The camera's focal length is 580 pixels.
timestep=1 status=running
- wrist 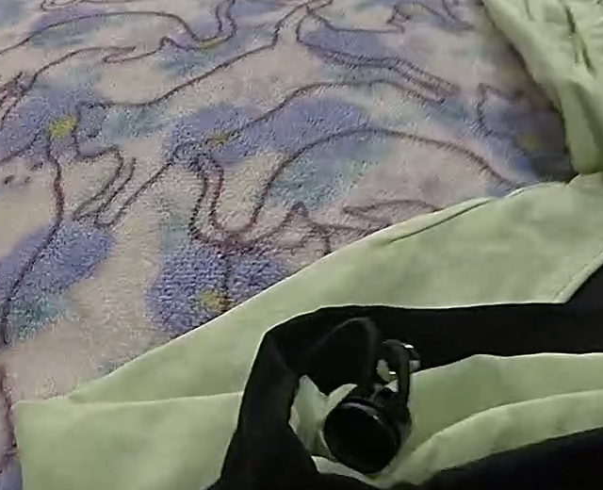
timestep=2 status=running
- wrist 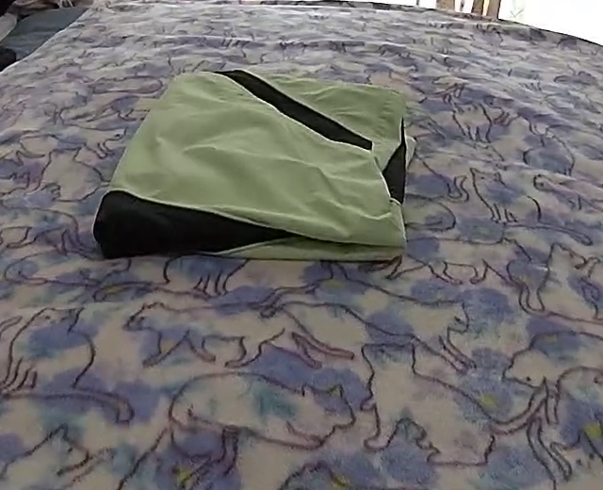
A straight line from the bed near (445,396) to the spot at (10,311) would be 34.0cm long.
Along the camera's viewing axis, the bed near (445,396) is 36.7cm out.
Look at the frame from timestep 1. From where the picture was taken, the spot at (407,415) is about 12.5cm away.
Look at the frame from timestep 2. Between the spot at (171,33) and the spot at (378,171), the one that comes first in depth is the spot at (378,171).
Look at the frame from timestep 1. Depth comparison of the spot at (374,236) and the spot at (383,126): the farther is the spot at (383,126).
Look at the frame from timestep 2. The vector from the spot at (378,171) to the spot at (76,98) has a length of 47.7cm.
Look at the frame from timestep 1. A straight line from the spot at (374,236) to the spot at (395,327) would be 4.3cm long.
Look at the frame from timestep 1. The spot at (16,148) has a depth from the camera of 22.7cm.
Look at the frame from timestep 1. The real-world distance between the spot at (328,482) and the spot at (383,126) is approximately 15.7cm.
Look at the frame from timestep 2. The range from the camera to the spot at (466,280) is 47.7cm.
